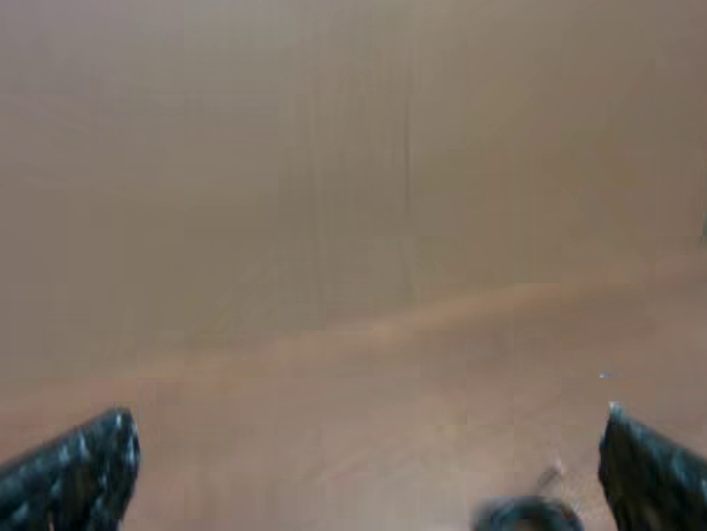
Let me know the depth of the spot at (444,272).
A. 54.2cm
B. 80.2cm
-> B. 80.2cm
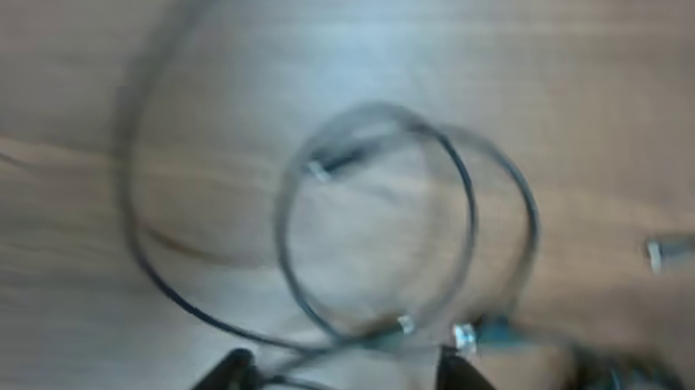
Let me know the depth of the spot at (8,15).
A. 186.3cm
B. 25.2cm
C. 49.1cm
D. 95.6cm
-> B. 25.2cm
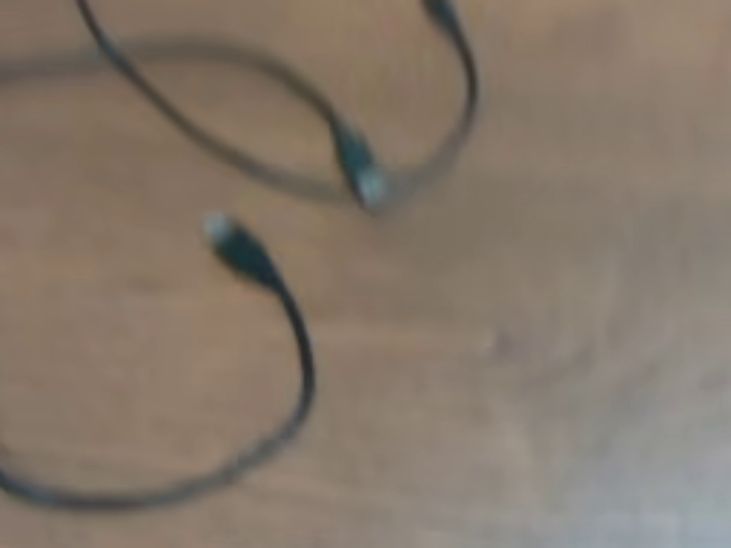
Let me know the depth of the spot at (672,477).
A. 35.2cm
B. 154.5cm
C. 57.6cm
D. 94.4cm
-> A. 35.2cm
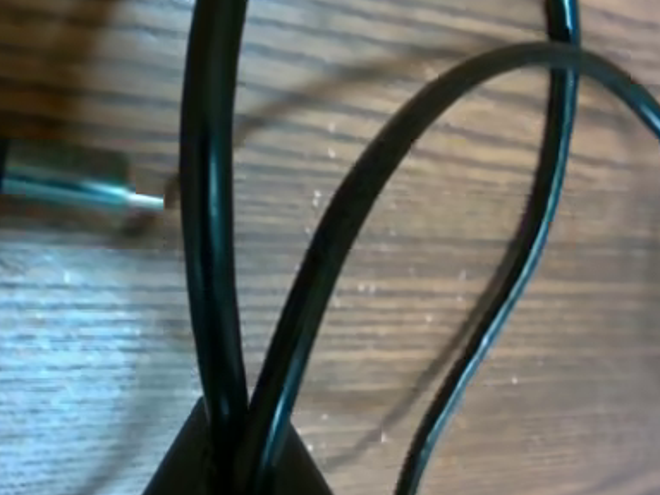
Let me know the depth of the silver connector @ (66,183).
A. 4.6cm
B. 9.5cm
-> B. 9.5cm
